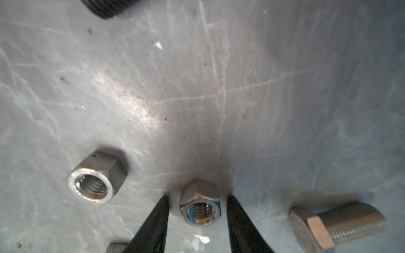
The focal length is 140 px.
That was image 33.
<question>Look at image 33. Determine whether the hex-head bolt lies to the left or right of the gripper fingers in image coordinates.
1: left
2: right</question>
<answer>2</answer>
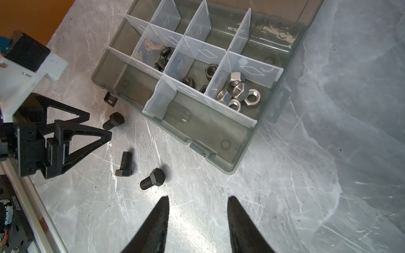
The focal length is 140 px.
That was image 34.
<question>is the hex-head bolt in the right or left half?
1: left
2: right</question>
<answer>1</answer>
